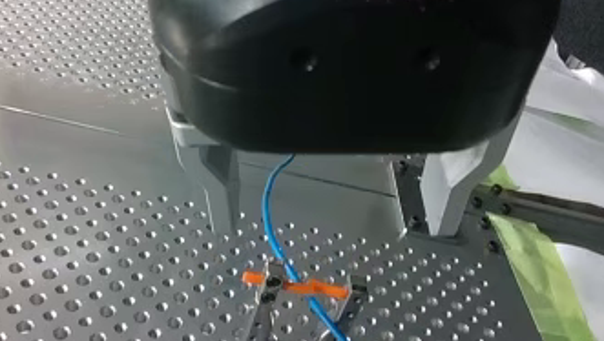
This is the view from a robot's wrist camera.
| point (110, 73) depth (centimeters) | 53 |
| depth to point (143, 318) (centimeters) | 33 |
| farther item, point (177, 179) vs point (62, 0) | point (62, 0) |
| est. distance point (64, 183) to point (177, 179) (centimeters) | 8 |
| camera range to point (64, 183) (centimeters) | 40 |
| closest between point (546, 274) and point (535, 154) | point (546, 274) |
